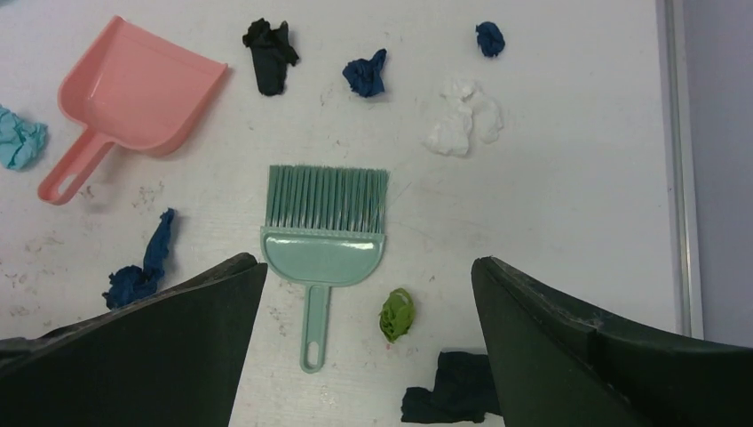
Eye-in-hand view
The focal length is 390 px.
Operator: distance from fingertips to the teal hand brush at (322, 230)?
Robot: The teal hand brush is 22.9 cm away.
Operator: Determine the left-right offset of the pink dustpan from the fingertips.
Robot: Best guess: 24.9 cm left.
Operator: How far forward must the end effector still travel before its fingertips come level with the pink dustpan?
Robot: Something like 28.7 cm.
